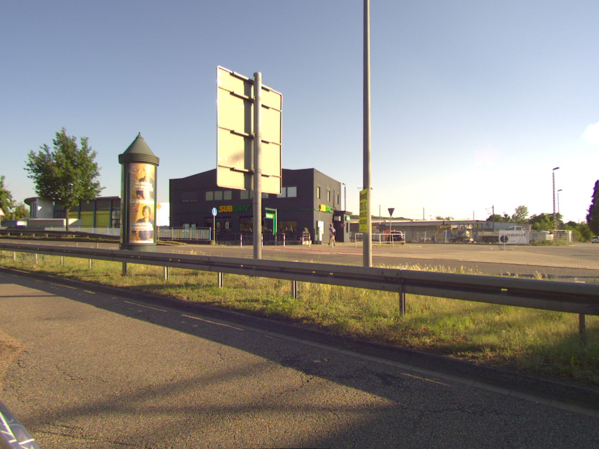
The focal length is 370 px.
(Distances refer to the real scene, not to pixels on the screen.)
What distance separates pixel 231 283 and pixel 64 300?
3.51 m

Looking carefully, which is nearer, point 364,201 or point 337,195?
point 364,201

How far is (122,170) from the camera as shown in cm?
1609

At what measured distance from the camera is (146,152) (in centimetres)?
1634

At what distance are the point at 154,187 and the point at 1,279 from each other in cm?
696

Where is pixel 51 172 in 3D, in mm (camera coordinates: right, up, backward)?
(-22661, 4596, -33602)

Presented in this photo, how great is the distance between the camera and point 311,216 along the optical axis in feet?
121

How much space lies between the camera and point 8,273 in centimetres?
1216

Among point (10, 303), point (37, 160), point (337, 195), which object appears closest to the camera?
point (10, 303)

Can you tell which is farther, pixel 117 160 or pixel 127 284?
pixel 117 160

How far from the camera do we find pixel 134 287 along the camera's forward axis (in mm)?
8308

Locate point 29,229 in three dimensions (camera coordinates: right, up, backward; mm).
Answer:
(-30362, -515, -41335)

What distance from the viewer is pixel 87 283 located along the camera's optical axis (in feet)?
30.3

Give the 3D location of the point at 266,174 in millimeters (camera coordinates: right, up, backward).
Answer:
(-947, 1403, -10712)

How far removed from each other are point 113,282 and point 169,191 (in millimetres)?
36054

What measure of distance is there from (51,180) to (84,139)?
4631 mm

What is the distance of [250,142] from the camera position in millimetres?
10390

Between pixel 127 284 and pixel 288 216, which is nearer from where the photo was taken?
pixel 127 284

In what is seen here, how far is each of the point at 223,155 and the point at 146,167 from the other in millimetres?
8198

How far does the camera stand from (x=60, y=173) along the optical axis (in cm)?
3373

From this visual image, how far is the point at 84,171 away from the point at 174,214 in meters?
10.7

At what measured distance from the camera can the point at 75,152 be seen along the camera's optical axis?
33.9 m

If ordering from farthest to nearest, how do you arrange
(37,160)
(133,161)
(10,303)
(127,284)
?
(37,160) → (133,161) → (127,284) → (10,303)
